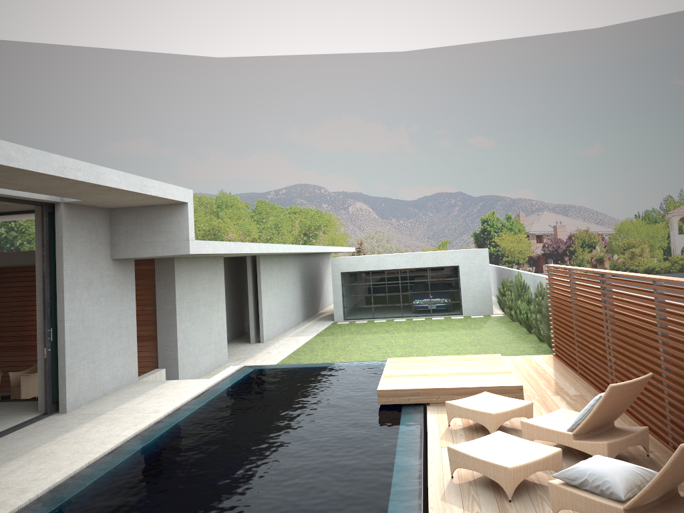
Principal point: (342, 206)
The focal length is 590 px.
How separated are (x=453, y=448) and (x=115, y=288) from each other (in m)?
7.38

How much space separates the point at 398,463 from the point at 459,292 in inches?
777

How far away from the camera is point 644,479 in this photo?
441 cm

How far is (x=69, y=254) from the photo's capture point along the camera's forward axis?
943 cm

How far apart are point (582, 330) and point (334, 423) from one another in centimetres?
414

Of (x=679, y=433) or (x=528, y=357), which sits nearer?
(x=679, y=433)

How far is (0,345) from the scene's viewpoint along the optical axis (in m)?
14.2

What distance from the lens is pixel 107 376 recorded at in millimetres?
10283

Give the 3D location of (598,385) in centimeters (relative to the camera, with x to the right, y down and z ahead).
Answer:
(364, 253, 838)

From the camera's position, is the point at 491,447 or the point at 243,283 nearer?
the point at 491,447

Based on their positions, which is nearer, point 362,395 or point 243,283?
point 362,395

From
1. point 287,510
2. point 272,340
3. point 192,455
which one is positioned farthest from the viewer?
point 272,340

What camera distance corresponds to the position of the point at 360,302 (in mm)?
25841

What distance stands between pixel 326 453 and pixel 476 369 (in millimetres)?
3656

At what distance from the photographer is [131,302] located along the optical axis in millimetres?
11297

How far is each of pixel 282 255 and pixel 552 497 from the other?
63.4 feet

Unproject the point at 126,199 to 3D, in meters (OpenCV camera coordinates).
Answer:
(-3.47, -0.12, 9.51)

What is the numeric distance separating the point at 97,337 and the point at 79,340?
550 millimetres

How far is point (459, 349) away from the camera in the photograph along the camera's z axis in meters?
16.5

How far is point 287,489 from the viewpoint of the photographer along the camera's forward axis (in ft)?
18.3

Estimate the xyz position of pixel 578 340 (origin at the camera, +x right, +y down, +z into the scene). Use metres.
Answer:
(3.85, 2.18, 9.63)

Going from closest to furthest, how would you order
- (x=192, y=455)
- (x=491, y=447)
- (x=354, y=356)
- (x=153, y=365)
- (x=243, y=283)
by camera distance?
(x=491, y=447) < (x=192, y=455) < (x=153, y=365) < (x=354, y=356) < (x=243, y=283)

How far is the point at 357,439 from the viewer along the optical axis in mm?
6934
